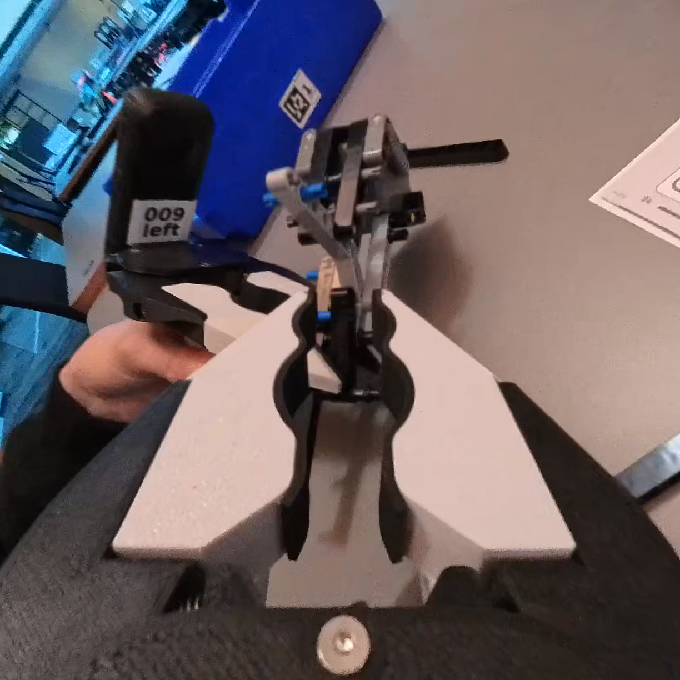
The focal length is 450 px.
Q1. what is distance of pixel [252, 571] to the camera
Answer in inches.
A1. 2.9 inches

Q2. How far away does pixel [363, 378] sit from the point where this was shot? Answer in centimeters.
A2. 18.0 centimeters

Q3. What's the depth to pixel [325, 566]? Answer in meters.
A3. 0.193 meters

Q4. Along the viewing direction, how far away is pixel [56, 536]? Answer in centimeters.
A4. 6.5 centimeters

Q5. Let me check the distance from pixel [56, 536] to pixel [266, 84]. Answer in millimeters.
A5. 395 millimeters

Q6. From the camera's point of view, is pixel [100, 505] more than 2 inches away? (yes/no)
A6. Yes

